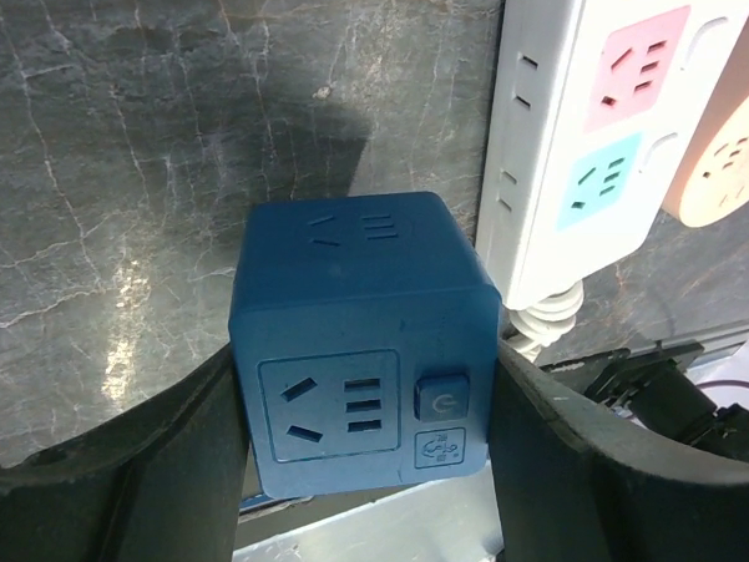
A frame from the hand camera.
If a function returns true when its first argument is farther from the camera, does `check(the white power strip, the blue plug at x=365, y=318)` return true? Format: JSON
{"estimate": "yes"}
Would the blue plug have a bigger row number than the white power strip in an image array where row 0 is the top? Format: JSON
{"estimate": "yes"}
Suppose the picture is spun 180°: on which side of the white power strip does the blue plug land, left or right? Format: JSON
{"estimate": "right"}
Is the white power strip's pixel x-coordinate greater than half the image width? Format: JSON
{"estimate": "yes"}
